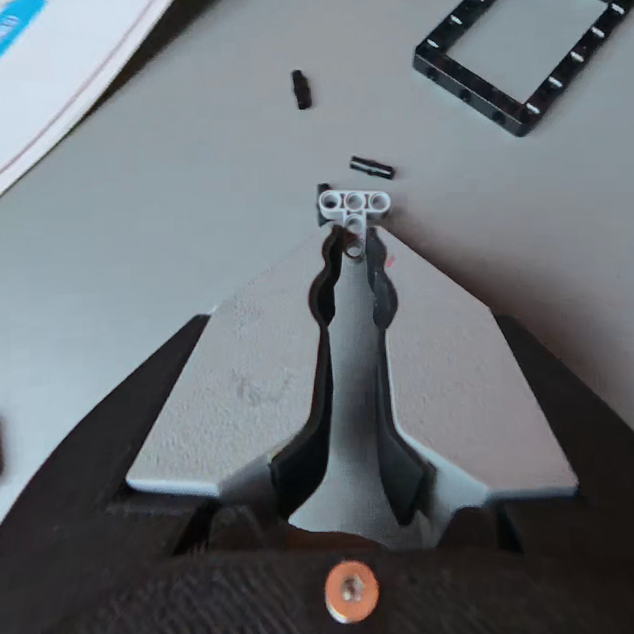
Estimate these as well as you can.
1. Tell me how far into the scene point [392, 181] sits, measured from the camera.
16.7 cm
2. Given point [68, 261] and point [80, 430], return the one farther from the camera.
Point [68, 261]
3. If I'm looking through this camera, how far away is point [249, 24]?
18.7 cm
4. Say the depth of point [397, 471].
7.5 cm
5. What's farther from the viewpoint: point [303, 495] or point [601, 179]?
Point [601, 179]
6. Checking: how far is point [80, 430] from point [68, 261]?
11.3 cm
